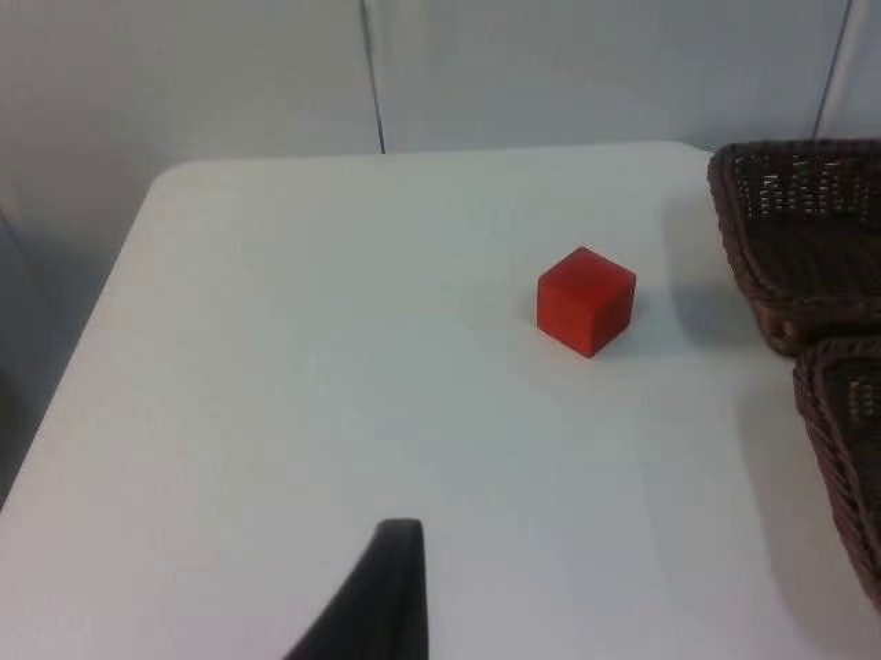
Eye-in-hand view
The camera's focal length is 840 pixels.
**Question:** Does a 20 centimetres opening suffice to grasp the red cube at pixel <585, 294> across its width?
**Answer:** yes

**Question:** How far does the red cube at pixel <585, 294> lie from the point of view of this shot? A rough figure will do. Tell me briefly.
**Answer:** The camera sees the red cube at pixel <585, 294> at a depth of 0.57 metres.

